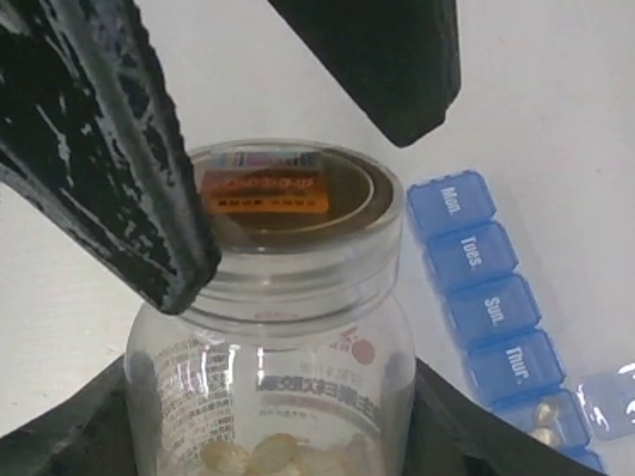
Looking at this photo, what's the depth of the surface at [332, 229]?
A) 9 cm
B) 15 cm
A
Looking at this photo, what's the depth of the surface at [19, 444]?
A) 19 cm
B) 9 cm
B
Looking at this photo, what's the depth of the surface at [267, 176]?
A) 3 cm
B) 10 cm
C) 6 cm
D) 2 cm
B
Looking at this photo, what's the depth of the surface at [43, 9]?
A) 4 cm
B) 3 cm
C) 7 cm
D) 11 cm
C
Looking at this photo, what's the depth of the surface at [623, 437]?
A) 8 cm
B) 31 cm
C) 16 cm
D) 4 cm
B
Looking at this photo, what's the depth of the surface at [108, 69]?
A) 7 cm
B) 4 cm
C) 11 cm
A
